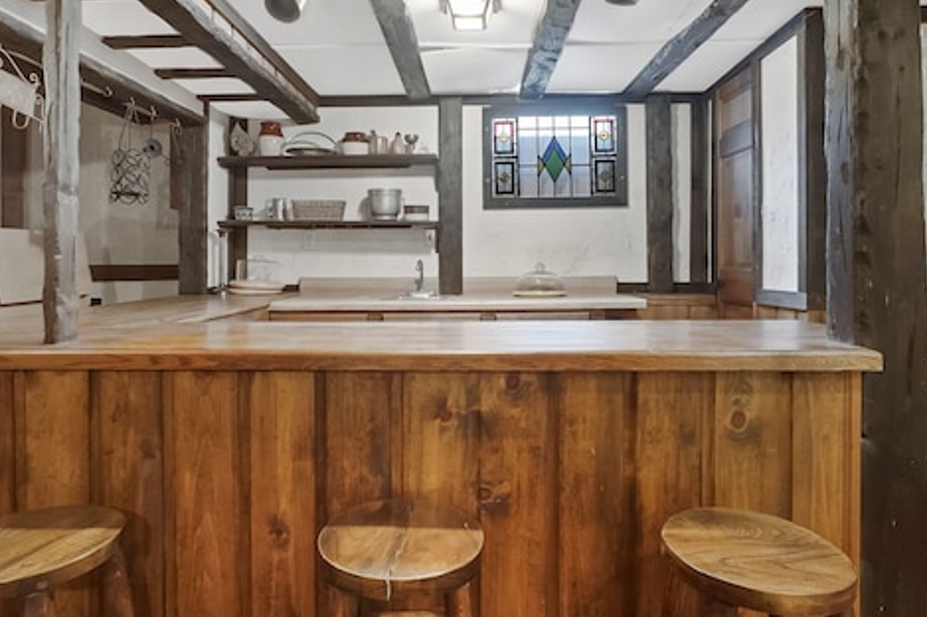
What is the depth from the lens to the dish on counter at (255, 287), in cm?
415.2
